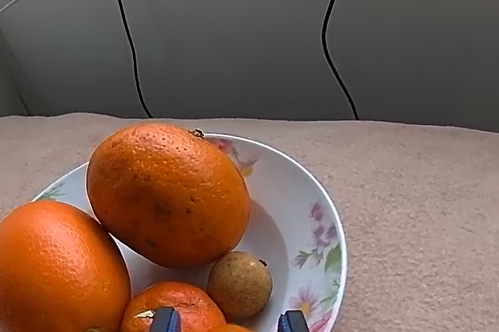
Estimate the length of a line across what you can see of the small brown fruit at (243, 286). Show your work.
Physical size ≈ 2.7 cm
Edge pixels: (222, 258), (262, 311)
Size in pixels = √((262 − 222)² + (311 − 258)²) = 66 px
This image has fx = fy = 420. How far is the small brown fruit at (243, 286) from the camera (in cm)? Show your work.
Depth = focal length × physical size ÷ size in pixels = 420 × 2.7 ÷ 66 = 17.2 cm
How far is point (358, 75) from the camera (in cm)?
37.4
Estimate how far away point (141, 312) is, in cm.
14.9
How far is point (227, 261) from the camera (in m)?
0.169
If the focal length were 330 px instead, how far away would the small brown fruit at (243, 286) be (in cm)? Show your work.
Depth = focal length × physical size ÷ size in pixels = 330 × 2.7 ÷ 66 = 13.5 cm
